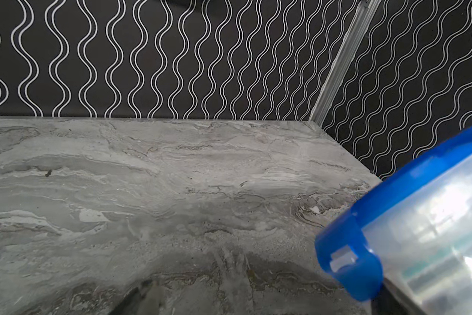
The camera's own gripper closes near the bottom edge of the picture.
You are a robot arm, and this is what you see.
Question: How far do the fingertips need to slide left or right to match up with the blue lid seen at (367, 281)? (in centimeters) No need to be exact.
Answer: Right: 3 cm.

